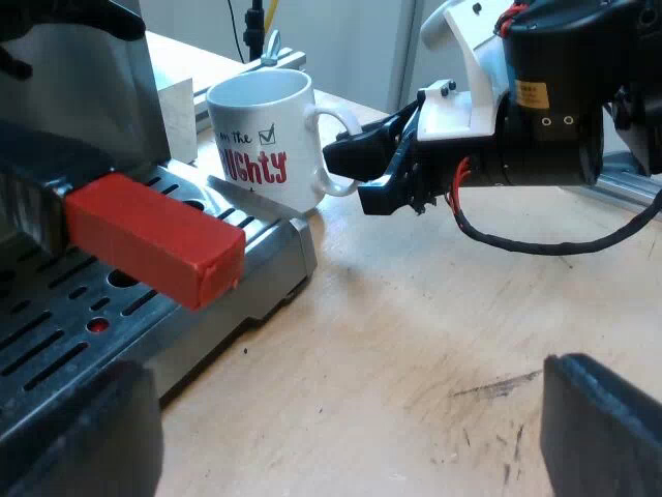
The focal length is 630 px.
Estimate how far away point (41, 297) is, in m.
0.332
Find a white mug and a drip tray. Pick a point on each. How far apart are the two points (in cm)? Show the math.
White mug: pixel (265, 113), depth ≈ 42.7 cm
Drip tray: pixel (77, 315), depth ≈ 32.4 cm
Offset across the image ≈ 15.4 cm
Depth offset = 42.7 - 32.4 = 10.3 cm
Distance = √(offset across the image² + depth offset²) = √(15.4² + 10.3²) = 18.5 cm
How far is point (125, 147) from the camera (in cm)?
42.6
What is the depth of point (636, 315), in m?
0.459
